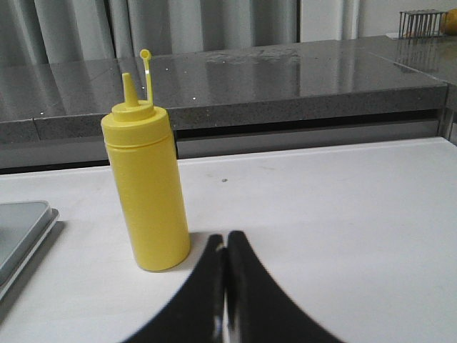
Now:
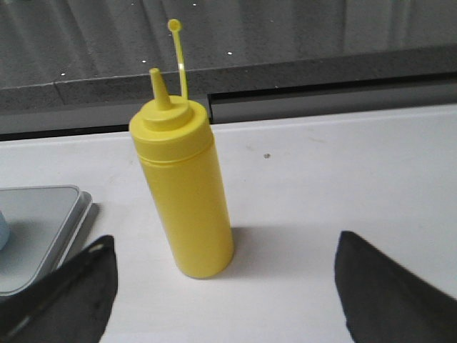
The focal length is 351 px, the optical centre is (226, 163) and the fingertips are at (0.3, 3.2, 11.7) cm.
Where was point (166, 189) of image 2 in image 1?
[129, 173]
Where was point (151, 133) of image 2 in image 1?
[120, 123]
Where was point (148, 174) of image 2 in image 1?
[114, 159]
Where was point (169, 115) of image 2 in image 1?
[135, 109]
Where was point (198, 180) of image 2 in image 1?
[158, 166]
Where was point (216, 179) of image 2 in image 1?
[174, 170]
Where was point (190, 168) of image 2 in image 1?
[151, 153]
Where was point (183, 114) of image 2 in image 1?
[148, 109]
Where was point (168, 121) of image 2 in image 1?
[134, 114]
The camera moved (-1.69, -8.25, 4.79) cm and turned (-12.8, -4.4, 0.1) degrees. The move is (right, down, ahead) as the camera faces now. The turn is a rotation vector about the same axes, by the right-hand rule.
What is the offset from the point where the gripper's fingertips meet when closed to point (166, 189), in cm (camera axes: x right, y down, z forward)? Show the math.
In image 1: (129, 173)
Lens distortion: small
Without the rotation = (129, 173) rotated by (12.8, 4.4, -0.1) degrees = (156, 94)
Shift in y = 94 − 189 = -95 px
Pixels from centre = 94 − 163 = -69 px
Depth = (focal length × move down − pixels from centre × move ahead) / shift = (351 × (-8.25) − (-69) × 4.79) / (-95) = (-2895.75 − (-330.51)) / (-95) = -2565.24 / (-95) = 27.0 cm
Right of the camera = (x − centre x) × depth / focal length = (166 − 226) × 27.0 / 351 = -4.6 cm
Down from the camera = (y − centre y) × depth / focal length = (189 − 163) × 27.0 / 351 = 2.0 cm
Offset = (right, down, depth) − fingertips = (-4.6, 2.0, 27.0) − (0.3, 3.2, 11.7) = (-4.9, -1.2, 15.3) cm
Would the fingertips close on that exact spot? no
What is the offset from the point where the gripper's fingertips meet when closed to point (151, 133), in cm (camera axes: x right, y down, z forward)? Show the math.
In image 1: (120, 123)
Lens distortion: small
Without the rotation = (120, 123) rotated by (12.8, 4.4, -0.1) degrees = (144, 42)
Shift in y = 42 − 133 = -91 px
Pixels from centre = 42 − 163 = -121 px
Depth = (focal length × move down − pixels from centre × move ahead) / shift = (351 × (-8.25) − (-121) × 4.79) / (-91) = (-2895.75 − (-579.59)) / (-91) = -2316.16 / (-91) = 25.5 cm
Right of the camera = (x − centre x) × depth / focal length = (151 − 226) × 25.5 / 351 = -5.4 cm
Down from the camera = (y − centre y) × depth / focal length = (133 − 163) × 25.5 / 351 = -2.2 cm
Offset = (right, down, depth) − fingertips = (-5.4, -2.2, 25.5) − (0.3, 3.2, 11.7) = (-5.7, -5.4, 13.8) cm
Would the fingertips close on that exact spot? no
